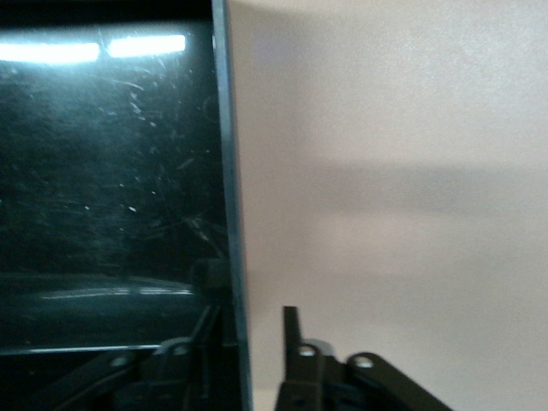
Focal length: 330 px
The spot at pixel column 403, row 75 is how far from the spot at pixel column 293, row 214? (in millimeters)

Approx. 103 mm

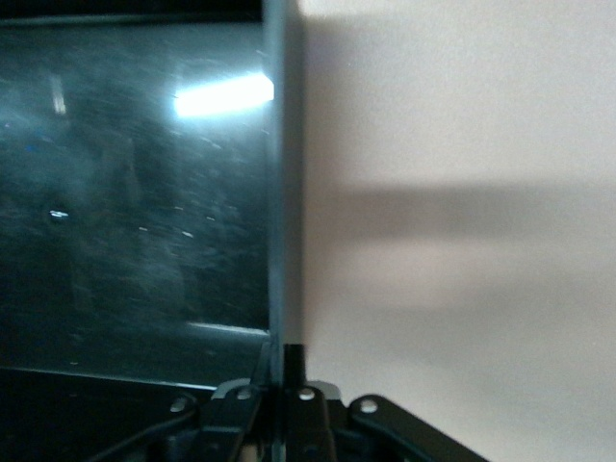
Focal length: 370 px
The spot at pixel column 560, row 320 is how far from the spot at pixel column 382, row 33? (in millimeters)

Approx. 186 mm

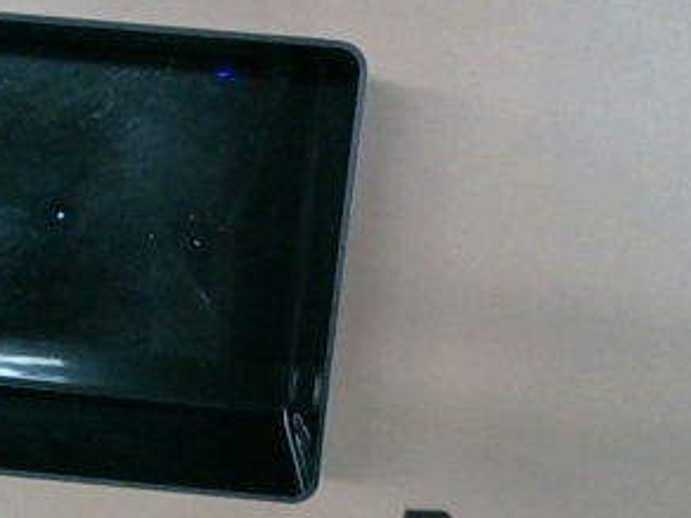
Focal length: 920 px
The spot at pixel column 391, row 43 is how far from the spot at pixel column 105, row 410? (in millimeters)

Approx. 282 mm

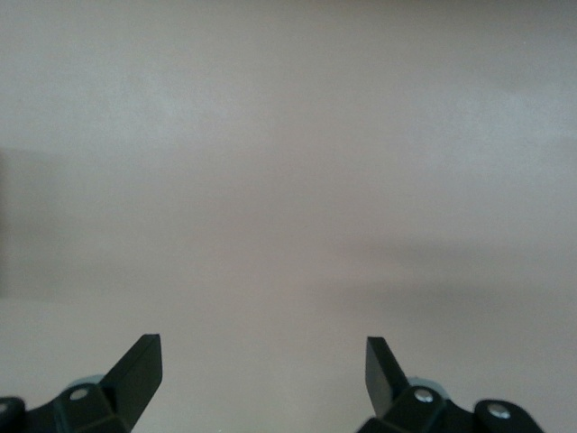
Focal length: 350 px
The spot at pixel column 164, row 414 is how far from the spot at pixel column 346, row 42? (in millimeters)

Approx. 698 mm

